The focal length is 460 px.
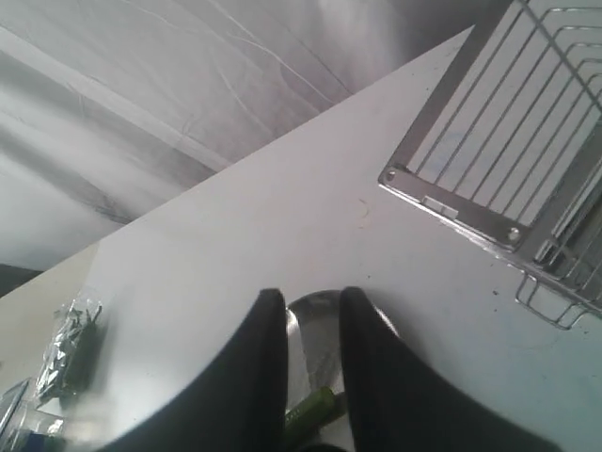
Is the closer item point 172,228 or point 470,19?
point 470,19

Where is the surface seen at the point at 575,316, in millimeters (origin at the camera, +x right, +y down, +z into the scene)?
(214, 87, 364)

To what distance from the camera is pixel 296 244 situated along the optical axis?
0.648 m

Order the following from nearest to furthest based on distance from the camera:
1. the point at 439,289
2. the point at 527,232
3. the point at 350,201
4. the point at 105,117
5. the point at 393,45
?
the point at 527,232 → the point at 439,289 → the point at 350,201 → the point at 393,45 → the point at 105,117

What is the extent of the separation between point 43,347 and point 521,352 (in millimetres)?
941

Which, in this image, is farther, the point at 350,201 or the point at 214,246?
the point at 214,246

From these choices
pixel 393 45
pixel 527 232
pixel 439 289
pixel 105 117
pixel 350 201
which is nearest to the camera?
pixel 527 232

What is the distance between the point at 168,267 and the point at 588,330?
0.701 meters

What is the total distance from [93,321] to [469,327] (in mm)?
812

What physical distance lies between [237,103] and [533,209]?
2.002 ft

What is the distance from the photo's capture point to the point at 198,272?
793mm

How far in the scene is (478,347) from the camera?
1.322 feet

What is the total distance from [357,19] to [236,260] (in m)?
0.422

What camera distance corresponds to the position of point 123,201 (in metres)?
1.197

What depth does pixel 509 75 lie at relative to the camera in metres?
0.534

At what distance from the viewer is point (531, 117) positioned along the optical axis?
48.4cm

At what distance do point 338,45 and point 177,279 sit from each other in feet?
1.608

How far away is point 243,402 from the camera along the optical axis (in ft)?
0.228

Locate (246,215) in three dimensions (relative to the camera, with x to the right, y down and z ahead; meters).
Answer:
(-0.089, 0.017, 0.780)

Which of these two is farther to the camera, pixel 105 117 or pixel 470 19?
pixel 105 117

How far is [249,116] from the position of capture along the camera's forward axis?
0.922m

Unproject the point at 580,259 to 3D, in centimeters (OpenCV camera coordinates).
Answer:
(22.7, 4.4, 37.9)

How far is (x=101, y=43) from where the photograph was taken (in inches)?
31.81
